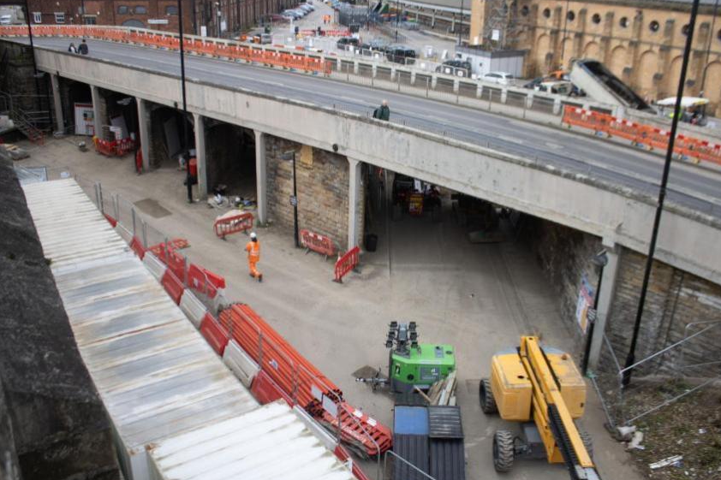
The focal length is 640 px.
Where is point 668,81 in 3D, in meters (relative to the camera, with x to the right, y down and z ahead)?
(23.51, -12.10, 48.65)

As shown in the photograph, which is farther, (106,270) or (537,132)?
(537,132)

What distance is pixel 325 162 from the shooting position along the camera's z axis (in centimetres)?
2423

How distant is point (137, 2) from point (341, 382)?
184 ft

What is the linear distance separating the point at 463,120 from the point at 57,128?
26.4 m

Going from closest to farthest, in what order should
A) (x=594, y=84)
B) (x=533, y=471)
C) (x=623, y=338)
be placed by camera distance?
(x=533, y=471) → (x=623, y=338) → (x=594, y=84)

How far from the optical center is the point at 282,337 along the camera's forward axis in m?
17.7

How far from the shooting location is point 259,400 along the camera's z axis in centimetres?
1414

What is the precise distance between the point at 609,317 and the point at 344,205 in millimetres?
10477

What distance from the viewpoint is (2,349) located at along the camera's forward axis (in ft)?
14.9

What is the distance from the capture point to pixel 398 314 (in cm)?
2038

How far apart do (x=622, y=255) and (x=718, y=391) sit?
391cm

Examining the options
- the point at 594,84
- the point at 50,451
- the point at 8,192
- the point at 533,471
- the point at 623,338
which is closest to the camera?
the point at 50,451

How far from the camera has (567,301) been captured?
20035mm

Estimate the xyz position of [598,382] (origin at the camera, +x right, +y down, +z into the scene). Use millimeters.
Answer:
(6238, 3729, 16900)

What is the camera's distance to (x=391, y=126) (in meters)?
21.4

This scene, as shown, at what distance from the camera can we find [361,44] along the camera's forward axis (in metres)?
62.0

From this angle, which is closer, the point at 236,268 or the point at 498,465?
the point at 498,465

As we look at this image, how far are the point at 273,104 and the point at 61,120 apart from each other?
67.4 ft

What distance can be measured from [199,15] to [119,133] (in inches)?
1446

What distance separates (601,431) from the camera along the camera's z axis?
1499cm

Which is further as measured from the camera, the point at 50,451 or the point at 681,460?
the point at 681,460

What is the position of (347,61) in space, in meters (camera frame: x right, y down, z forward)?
(-0.71, -9.65, 34.55)
